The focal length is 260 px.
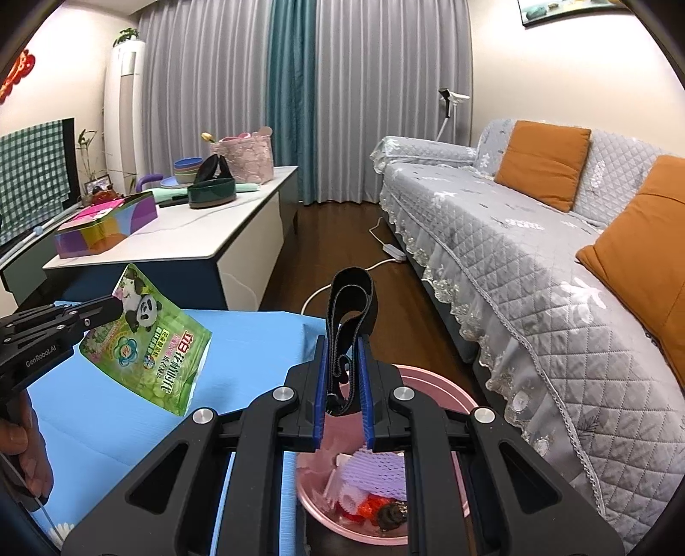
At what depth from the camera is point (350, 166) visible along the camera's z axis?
2028mm

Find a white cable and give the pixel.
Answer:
(312, 297)

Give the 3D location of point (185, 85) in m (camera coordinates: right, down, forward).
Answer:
(-1.350, -1.684, 1.482)

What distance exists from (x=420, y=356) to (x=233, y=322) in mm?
551

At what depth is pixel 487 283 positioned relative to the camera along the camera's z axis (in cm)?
50.6

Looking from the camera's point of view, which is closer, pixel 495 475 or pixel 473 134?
pixel 495 475

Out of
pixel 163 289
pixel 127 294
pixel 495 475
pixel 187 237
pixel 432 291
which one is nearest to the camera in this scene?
pixel 495 475

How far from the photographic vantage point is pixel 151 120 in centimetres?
156.5

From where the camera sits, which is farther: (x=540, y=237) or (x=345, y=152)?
(x=345, y=152)

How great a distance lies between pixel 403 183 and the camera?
113.3cm

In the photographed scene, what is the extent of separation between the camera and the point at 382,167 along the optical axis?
152.1 cm

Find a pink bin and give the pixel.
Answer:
[437,394]

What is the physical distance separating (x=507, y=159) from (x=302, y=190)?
1.552 m

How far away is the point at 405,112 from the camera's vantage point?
70.91 inches

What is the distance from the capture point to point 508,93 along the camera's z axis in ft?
3.812

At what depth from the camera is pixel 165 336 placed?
20.3 cm

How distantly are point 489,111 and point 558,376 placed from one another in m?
2.030

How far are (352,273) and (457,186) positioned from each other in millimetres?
940

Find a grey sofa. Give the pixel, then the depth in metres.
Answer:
(535, 265), 0.362 metres

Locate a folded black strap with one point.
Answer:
(349, 308)

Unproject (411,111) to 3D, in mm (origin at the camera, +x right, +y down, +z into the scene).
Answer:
(569, -1401, 1797)
